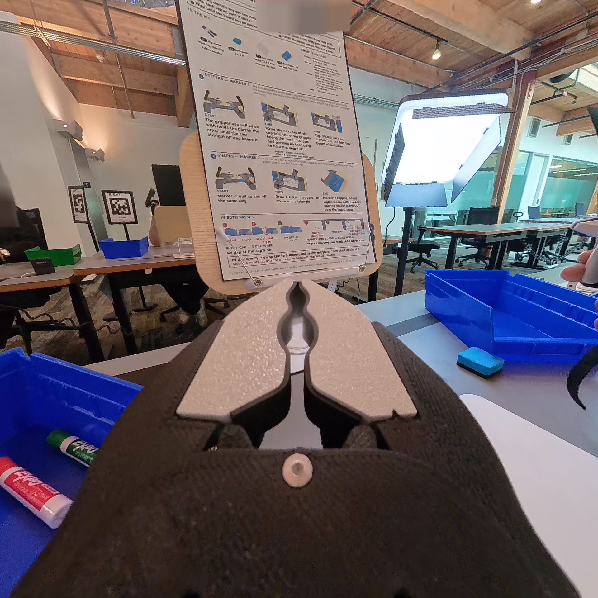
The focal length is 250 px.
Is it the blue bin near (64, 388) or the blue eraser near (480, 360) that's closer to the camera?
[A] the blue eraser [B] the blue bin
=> B
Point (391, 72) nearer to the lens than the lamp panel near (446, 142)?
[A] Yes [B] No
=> B
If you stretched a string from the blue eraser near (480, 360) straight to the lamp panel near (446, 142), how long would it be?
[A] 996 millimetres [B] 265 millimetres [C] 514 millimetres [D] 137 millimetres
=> C
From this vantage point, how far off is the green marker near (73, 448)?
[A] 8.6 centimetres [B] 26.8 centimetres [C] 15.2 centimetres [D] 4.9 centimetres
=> B
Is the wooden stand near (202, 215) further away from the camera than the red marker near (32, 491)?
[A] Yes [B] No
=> A
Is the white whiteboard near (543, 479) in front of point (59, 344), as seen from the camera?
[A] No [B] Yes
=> B
